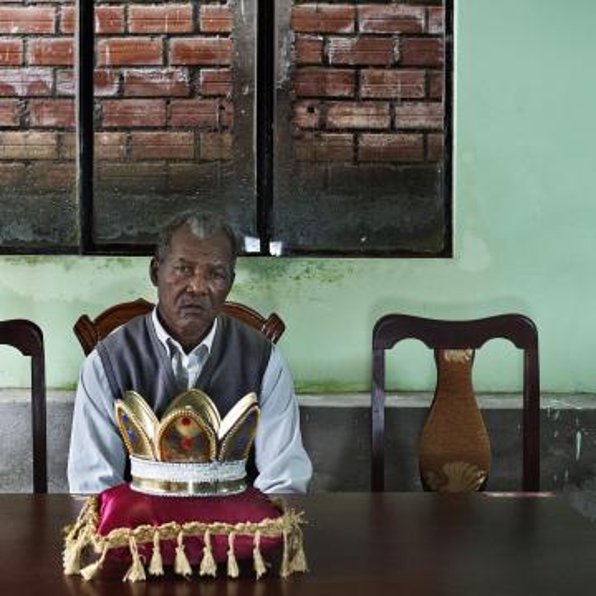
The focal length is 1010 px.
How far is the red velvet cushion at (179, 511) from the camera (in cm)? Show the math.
Opposite edges: (97, 509), (282, 513)
True span ≈ 27.6 cm
Apparent span = √((282 - 97)² + (513 - 509)²) = 185 px
Depth = focal length · true span / apparent span = 1010 · 27.6 / 185 = 150.7 cm
